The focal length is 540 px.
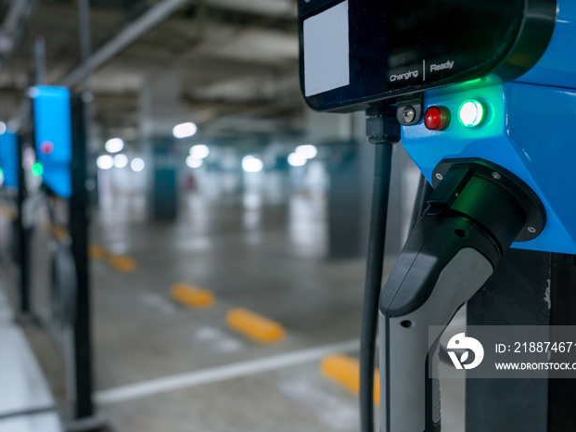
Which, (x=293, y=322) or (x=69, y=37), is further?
(x=69, y=37)

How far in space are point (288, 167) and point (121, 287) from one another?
25120 mm

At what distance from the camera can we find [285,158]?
30.0 meters

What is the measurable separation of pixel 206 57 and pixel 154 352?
28.8ft

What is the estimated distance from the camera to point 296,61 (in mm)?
10417

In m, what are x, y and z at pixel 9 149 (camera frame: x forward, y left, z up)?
(5.76, 3.01, 0.72)

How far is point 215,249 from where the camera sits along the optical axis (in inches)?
361

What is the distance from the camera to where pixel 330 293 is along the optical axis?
229 inches

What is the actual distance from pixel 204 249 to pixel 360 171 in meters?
3.11

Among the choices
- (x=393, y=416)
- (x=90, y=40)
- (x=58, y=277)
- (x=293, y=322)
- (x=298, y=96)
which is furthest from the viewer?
(x=298, y=96)

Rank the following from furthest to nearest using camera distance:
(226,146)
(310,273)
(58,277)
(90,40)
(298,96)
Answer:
(226,146) → (298,96) → (90,40) → (310,273) → (58,277)

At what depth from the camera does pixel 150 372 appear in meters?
3.56

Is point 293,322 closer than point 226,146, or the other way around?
point 293,322

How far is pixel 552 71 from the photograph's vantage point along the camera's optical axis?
23.9 inches

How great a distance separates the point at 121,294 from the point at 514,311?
5.52 metres

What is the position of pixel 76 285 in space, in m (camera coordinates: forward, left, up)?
(2.73, 1.08, -0.36)

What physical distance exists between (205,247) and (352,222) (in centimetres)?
286

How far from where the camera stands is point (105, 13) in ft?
27.0

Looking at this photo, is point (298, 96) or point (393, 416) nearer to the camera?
point (393, 416)

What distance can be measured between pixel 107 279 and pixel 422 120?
645cm

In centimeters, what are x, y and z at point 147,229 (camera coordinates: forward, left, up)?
(1261, 333, -32)

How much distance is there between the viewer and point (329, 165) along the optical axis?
26.2 feet

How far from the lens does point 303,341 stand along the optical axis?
413cm
